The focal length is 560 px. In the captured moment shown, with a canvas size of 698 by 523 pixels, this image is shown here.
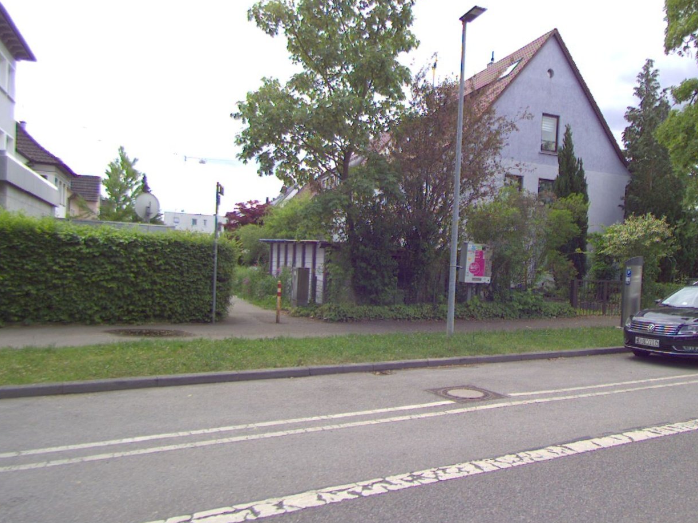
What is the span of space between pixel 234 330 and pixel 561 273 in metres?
14.5

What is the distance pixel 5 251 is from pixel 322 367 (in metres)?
6.42

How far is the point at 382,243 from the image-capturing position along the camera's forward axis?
14.0m

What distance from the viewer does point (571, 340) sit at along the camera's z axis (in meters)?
10.8

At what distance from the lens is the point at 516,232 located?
15548 millimetres

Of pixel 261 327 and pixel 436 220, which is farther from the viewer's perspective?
pixel 436 220

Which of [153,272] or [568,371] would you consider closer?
[568,371]

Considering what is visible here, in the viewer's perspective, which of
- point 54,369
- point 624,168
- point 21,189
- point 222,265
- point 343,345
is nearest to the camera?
point 54,369

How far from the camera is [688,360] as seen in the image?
9486 mm

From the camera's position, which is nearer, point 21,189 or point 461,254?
point 461,254

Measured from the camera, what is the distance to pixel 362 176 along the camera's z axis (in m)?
12.9

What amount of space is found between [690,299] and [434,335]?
5795 mm

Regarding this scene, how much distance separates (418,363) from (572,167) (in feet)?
53.8

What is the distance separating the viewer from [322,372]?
7.83 meters

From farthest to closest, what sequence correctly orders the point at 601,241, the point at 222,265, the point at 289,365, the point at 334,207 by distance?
the point at 601,241, the point at 334,207, the point at 222,265, the point at 289,365

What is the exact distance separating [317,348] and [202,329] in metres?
2.68

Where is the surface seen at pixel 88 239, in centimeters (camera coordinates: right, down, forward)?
(-489, -40, 1099)

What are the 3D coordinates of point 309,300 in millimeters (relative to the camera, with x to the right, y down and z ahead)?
(-1026, 989, 14967)

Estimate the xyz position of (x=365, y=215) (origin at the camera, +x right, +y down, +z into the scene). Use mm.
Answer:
(430, -1080, 13891)

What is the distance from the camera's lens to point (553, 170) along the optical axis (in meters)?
22.6

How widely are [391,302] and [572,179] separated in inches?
461

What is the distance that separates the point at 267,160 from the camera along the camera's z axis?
13.4 m

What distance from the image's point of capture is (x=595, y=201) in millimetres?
27588
